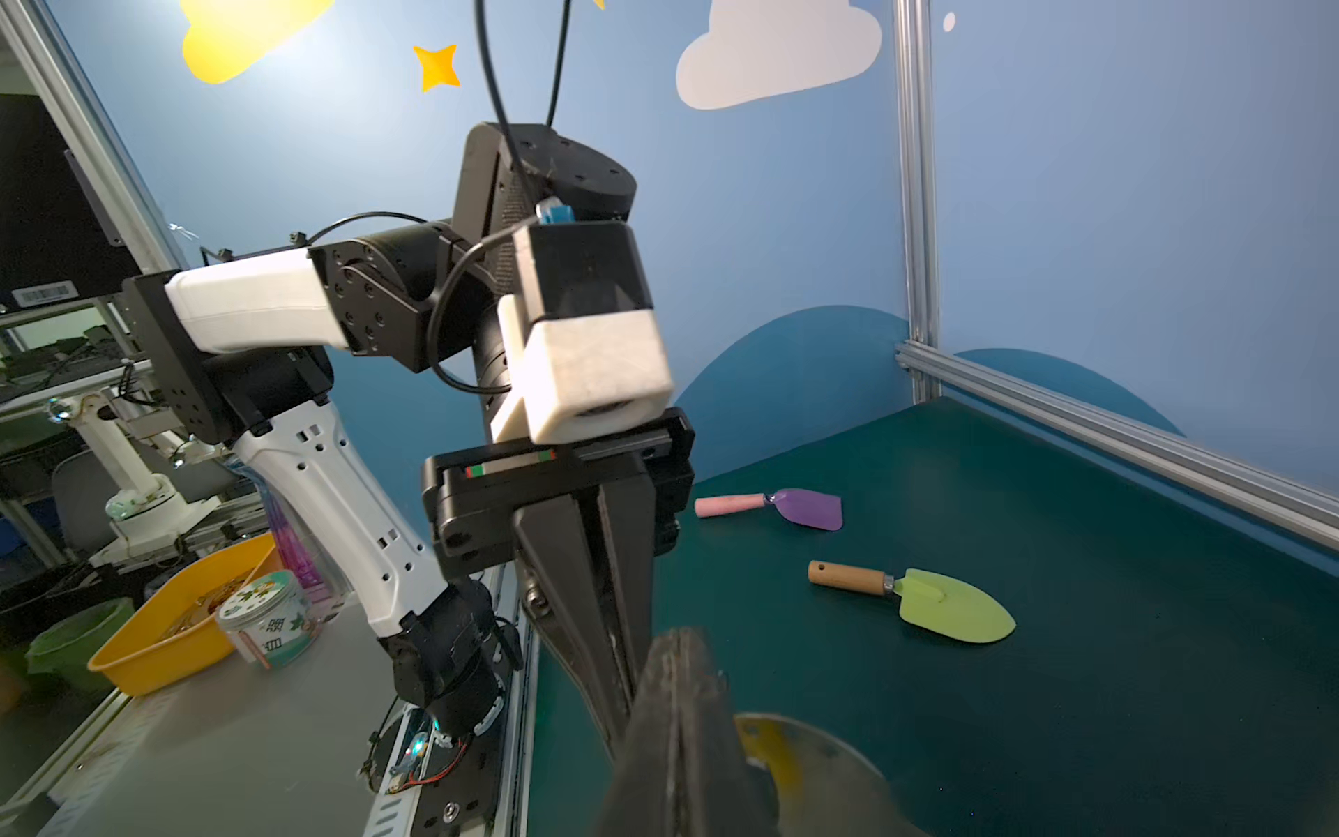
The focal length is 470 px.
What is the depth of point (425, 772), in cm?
43.5
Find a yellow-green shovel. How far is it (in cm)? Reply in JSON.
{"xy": [946, 605], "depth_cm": 45.5}
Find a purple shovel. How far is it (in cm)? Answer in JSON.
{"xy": [811, 510], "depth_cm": 62.7}
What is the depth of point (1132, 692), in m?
0.37
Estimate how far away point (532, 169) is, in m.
0.18
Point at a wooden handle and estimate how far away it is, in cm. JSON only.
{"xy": [858, 579], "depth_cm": 50.0}
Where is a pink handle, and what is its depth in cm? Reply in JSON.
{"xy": [708, 507], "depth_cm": 67.8}
